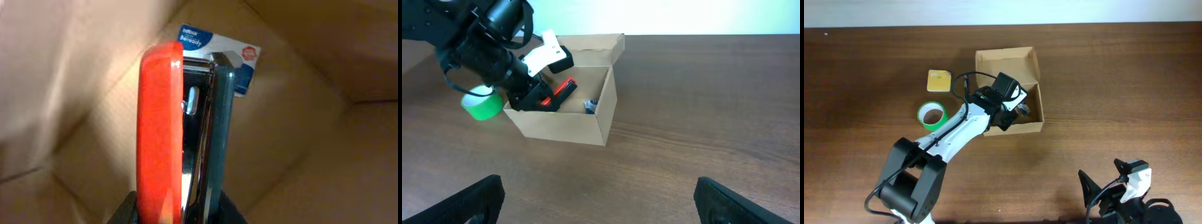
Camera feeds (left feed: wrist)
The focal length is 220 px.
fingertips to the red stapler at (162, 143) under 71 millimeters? Yep.
